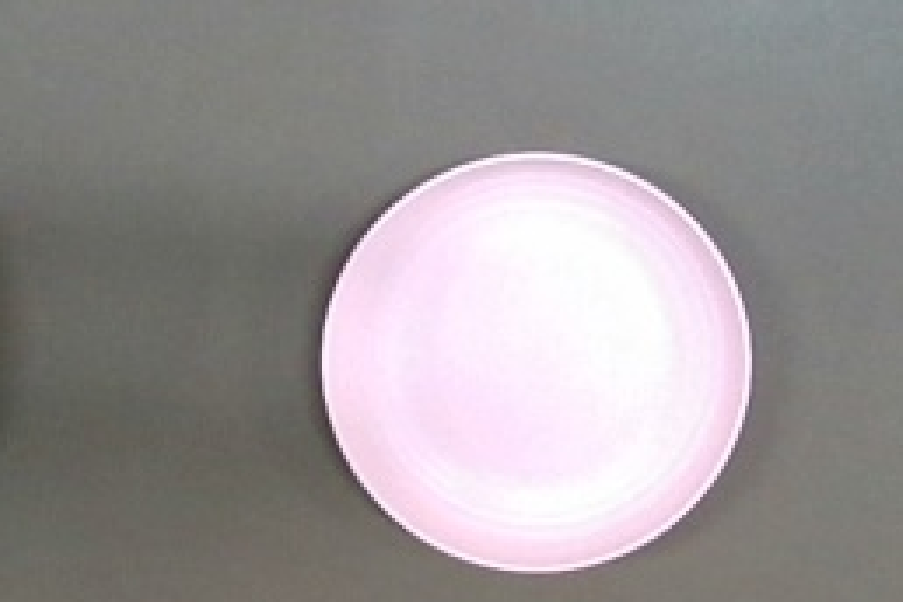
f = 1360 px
Give the depth of the pink plate relative to the camera. A rough figure will do. Its depth is about 64 centimeters.
Is the breadth of the pink plate smaller than 40 centimeters? Write 1 for yes and 0 for no. 1
